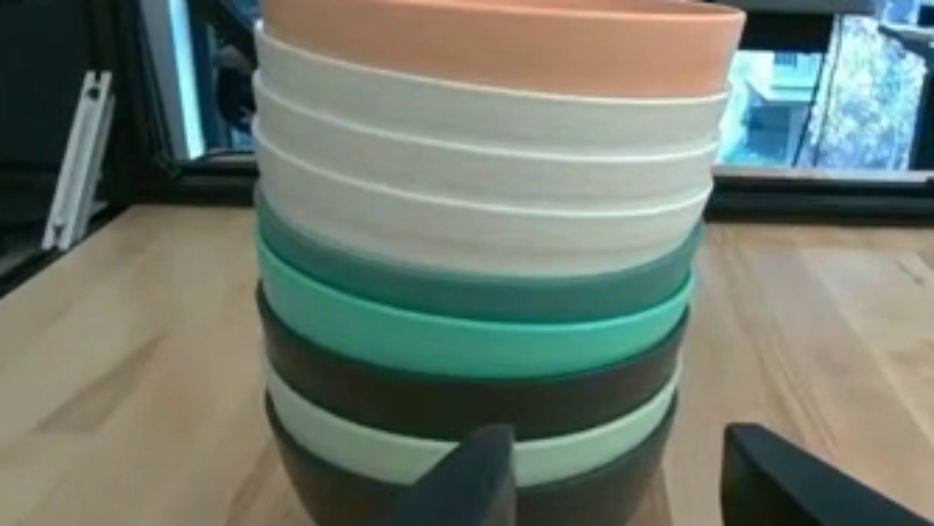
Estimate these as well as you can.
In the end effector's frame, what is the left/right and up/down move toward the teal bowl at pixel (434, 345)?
Left: 4.0 centimetres / down: 4.4 centimetres.
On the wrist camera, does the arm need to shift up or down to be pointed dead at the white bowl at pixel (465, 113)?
Up.
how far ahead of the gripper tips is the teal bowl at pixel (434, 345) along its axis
13.9 centimetres.
